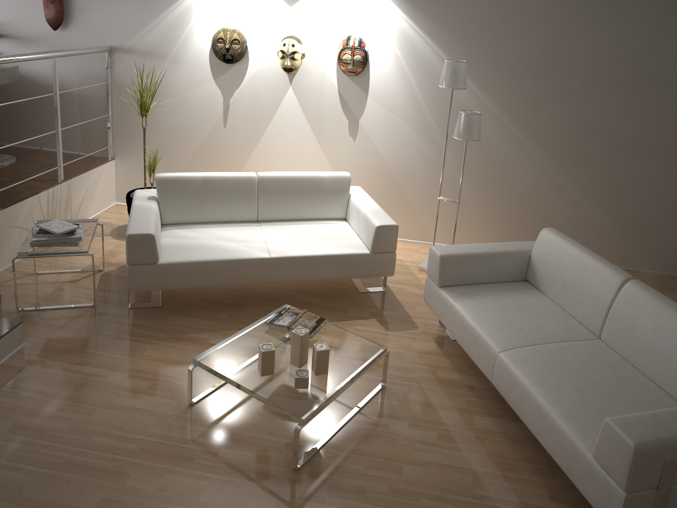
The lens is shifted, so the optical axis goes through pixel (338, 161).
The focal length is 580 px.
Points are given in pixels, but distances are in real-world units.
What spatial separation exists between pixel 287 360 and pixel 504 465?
1.12 meters

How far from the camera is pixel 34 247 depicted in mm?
3629

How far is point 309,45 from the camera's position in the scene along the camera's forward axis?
493 centimetres

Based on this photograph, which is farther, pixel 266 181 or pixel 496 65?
pixel 496 65

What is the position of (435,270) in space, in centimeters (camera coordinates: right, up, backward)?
(60, -67, -356)

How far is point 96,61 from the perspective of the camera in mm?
5283

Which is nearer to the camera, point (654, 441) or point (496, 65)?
point (654, 441)

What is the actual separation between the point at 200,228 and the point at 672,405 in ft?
9.72

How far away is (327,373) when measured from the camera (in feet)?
9.29

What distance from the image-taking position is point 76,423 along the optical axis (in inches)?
108

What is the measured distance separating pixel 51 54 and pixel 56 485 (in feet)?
10.3

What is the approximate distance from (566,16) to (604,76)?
0.56m

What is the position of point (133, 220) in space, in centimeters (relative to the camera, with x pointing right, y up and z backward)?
(-130, -38, -369)

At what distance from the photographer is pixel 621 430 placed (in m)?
2.10

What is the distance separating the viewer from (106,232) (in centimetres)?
491

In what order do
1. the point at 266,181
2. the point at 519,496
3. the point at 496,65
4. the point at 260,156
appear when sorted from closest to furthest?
the point at 519,496 < the point at 266,181 < the point at 496,65 < the point at 260,156

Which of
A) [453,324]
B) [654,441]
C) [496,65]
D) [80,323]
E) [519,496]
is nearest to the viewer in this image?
[654,441]

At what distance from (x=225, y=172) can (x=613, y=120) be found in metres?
3.11

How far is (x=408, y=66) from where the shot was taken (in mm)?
4831

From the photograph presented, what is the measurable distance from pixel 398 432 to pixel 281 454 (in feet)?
1.91

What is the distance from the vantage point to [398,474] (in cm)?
257

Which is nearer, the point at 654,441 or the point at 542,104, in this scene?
the point at 654,441

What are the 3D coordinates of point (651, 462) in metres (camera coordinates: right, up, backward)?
(1.11, -1.07, -2.06)
